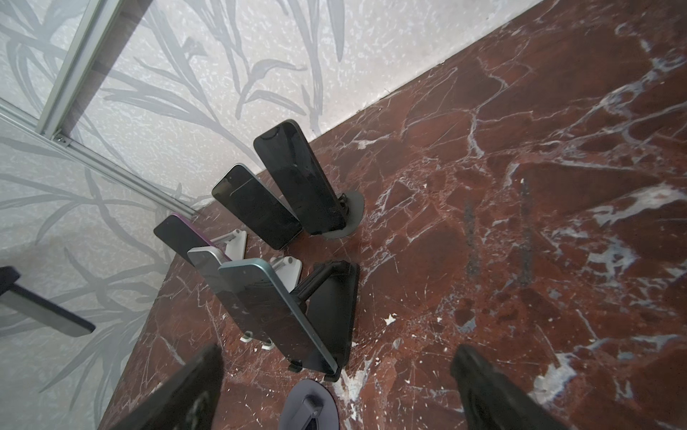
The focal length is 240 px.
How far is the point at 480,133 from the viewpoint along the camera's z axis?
1.015ft

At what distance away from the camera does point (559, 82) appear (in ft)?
0.914

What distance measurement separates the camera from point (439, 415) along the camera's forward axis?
0.203 m

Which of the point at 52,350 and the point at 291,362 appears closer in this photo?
the point at 291,362

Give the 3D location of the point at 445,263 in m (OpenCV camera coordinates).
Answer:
(0.119, 0.047, 0.259)

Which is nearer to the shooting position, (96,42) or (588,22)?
(588,22)

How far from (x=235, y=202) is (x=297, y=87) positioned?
28.3 cm

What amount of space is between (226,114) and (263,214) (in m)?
0.322

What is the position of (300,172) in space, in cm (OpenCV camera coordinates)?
(-4.2, -5.2, 30.1)

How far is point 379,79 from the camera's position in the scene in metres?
0.491

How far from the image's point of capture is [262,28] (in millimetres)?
442

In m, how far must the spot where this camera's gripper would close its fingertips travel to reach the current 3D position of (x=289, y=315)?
0.136

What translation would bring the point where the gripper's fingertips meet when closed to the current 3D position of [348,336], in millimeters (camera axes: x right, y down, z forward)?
(17, 78, 183)

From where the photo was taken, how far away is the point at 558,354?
0.588 feet

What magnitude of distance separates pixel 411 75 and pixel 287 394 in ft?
1.763

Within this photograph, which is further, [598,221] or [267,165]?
[267,165]

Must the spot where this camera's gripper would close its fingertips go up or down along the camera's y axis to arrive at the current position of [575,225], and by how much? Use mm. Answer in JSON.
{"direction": "up", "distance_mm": 43}

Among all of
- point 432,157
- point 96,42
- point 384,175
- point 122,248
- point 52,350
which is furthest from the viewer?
point 122,248

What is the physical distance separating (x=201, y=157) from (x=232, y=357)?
1.737 feet

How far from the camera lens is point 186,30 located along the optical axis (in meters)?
0.453

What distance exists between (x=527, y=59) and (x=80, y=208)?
103.0cm

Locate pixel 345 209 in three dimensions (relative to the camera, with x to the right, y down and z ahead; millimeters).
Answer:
(17, -11, 382)

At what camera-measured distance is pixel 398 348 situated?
0.246 meters

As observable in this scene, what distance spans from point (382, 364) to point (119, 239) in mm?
836

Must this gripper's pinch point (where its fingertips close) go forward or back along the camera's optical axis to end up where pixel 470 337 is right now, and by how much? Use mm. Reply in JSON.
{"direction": "forward", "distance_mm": 121}

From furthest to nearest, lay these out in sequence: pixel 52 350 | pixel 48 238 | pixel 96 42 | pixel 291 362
1. pixel 48 238
2. pixel 52 350
3. pixel 96 42
4. pixel 291 362

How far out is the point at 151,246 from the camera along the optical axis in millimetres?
779
